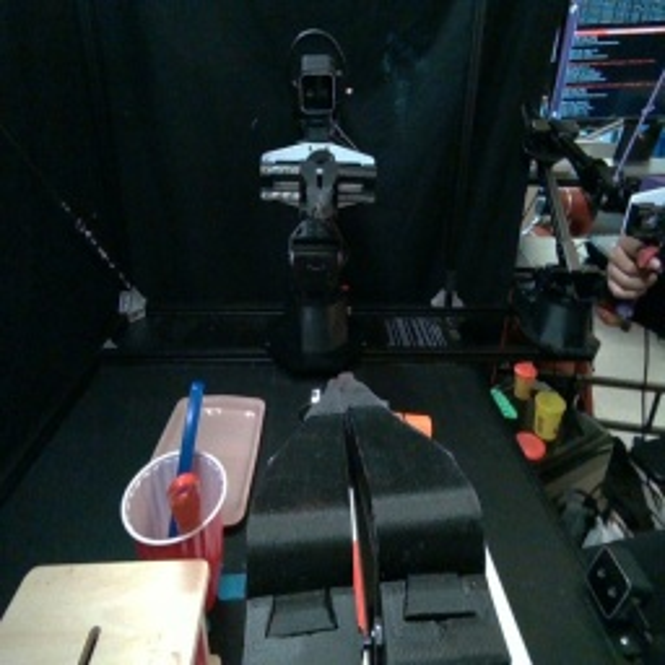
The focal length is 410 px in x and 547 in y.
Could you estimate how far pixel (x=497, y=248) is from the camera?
92.7 cm
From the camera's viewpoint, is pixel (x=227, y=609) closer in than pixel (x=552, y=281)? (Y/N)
Y
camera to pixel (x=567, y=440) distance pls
96.2 cm
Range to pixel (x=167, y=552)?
35.3 cm
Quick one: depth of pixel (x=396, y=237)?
91.9 cm
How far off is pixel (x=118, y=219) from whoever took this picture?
84.9 cm
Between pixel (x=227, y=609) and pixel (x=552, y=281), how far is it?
92.6 cm
